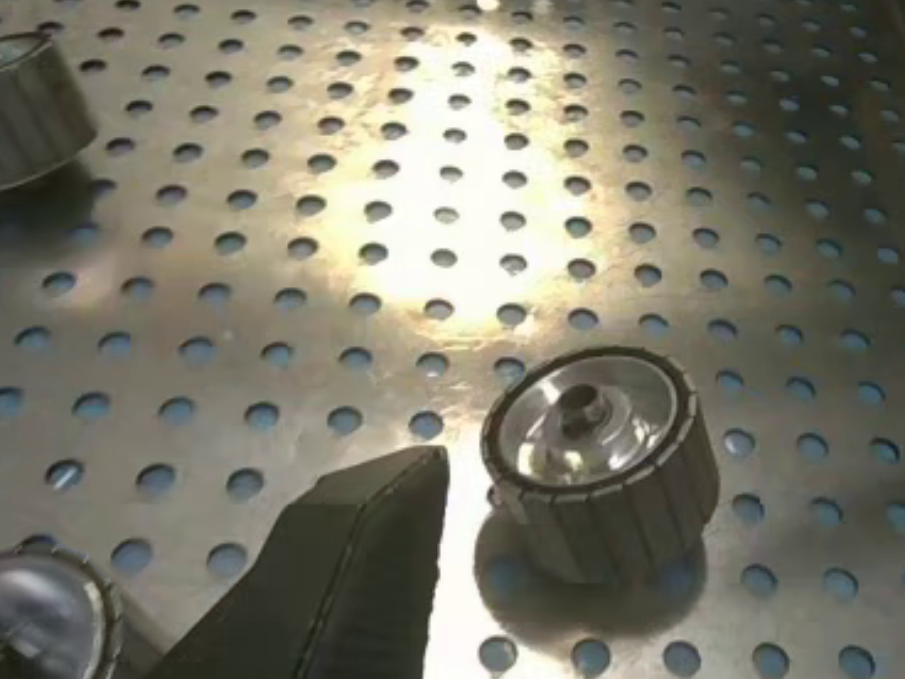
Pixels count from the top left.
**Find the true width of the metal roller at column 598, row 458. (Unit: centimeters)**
~3.4 centimeters

